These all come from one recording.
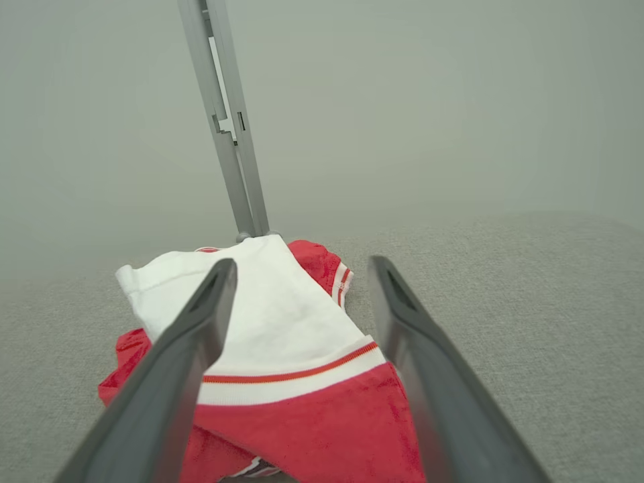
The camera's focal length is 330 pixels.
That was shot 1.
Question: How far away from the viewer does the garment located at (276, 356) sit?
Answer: 189 millimetres

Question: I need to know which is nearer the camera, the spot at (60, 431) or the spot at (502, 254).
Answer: the spot at (60, 431)

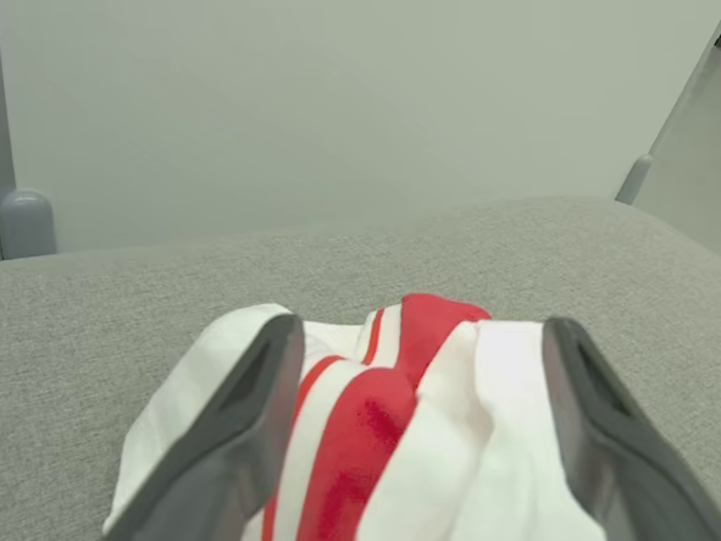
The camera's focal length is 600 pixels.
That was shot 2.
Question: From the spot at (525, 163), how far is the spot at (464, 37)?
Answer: 258 millimetres

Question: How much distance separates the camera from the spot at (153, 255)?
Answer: 327 millimetres

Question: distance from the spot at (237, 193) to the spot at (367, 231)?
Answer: 312 millimetres

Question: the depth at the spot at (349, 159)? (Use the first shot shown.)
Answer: 694 millimetres

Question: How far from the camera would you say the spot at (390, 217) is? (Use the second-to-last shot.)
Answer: 756 millimetres

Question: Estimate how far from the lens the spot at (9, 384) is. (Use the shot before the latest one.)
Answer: 249 millimetres

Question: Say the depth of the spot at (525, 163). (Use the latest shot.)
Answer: 894 millimetres

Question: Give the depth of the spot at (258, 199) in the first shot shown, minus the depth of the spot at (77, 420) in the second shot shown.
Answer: 512 millimetres

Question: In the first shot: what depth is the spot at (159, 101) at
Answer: 629 millimetres

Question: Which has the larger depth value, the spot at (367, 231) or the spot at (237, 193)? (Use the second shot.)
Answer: the spot at (237, 193)

